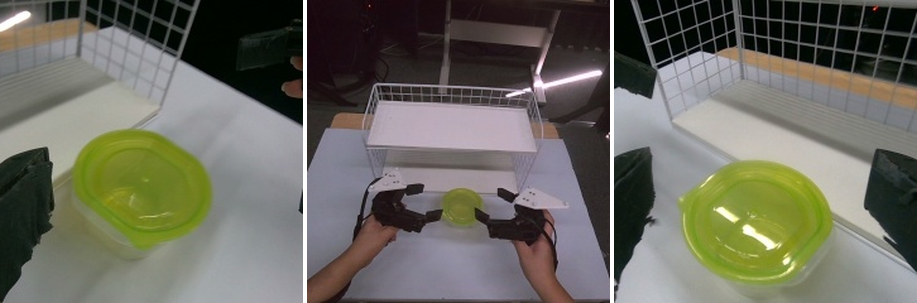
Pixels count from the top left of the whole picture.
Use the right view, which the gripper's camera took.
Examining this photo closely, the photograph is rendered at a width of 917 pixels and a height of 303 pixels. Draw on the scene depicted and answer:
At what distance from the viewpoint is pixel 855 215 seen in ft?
0.83

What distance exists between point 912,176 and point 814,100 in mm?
333

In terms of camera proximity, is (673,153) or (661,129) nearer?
(673,153)

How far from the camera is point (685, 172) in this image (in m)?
0.32

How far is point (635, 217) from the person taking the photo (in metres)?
0.07

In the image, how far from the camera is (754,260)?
17.5 cm

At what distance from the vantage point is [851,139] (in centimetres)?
33.4

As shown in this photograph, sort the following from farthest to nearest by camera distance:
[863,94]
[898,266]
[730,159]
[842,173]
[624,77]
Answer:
1. [863,94]
2. [730,159]
3. [842,173]
4. [898,266]
5. [624,77]

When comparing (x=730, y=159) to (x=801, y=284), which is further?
(x=730, y=159)

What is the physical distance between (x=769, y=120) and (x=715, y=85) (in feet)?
0.56

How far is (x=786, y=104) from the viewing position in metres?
0.40

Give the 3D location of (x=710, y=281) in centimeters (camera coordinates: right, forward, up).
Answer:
(-4.6, 22.2, -10.8)

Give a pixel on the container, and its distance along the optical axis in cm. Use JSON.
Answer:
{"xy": [755, 223], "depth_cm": 20.0}

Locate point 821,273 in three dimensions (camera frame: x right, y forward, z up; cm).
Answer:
(4.5, 22.8, -9.9)

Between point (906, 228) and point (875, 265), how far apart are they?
17.5cm

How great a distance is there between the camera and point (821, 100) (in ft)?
1.31

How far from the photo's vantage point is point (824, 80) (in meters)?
0.47

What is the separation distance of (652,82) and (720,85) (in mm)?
285
